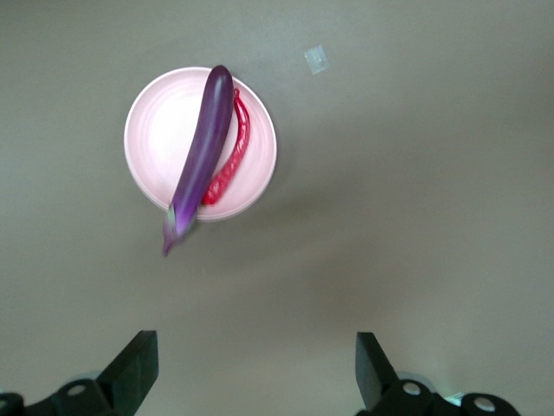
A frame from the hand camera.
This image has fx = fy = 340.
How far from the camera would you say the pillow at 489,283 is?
I can't spot any pillow.
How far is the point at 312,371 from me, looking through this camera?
Roughly 594 millimeters.
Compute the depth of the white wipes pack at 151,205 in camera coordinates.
I don't see any white wipes pack in this image.
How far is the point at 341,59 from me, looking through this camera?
Roughly 436 millimeters.
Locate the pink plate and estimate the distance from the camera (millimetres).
151,138, 446 millimeters
